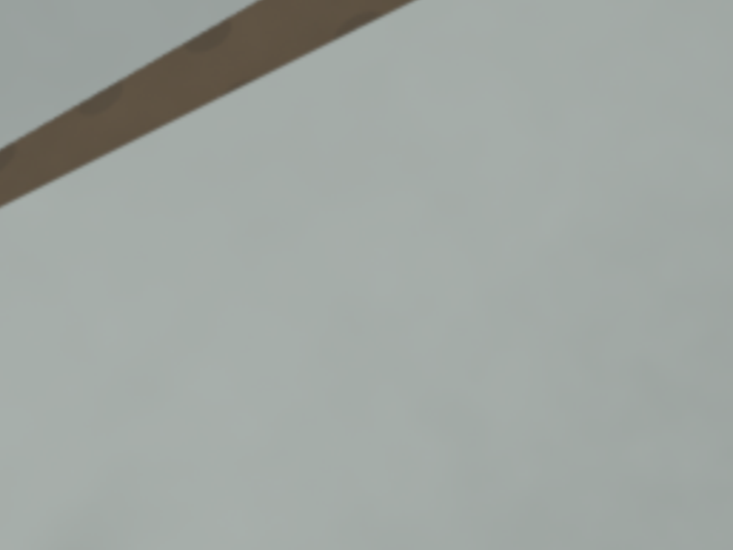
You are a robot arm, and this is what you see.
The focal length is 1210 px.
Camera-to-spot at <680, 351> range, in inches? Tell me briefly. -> Roughly 7.8 inches.
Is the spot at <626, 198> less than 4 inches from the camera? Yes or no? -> No.
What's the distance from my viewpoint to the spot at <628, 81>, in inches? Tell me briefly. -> Maybe 9.6 inches.
